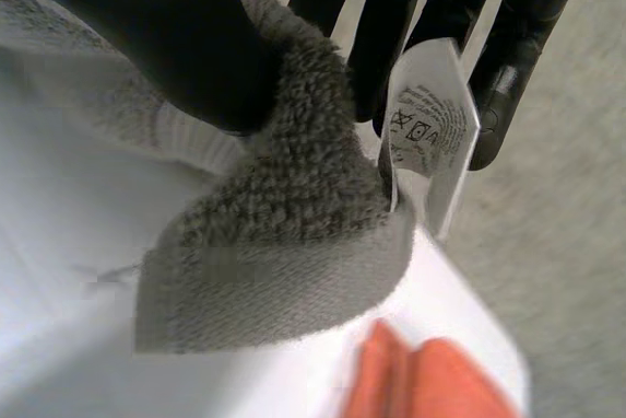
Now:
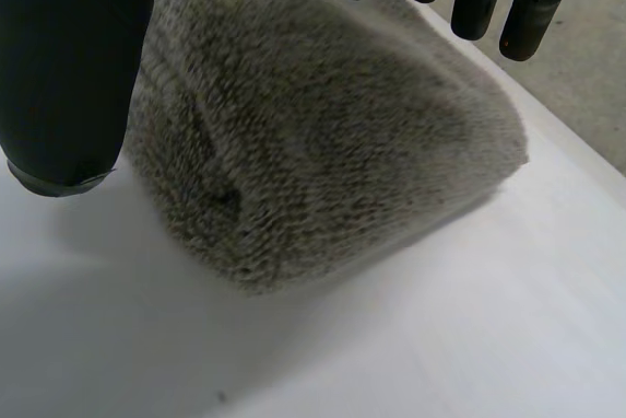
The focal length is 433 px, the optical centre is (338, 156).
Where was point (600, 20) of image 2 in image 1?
out of view
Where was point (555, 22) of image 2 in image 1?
out of view
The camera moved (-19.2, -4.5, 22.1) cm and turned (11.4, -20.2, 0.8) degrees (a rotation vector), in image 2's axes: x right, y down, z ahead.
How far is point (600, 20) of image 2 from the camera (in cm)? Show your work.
Match in image 1: out of view, so can't triangulate
Depth ≈ 58.1 cm
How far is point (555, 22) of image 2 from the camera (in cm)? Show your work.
Match in image 1: out of view, so can't triangulate
Depth ≈ 62.2 cm
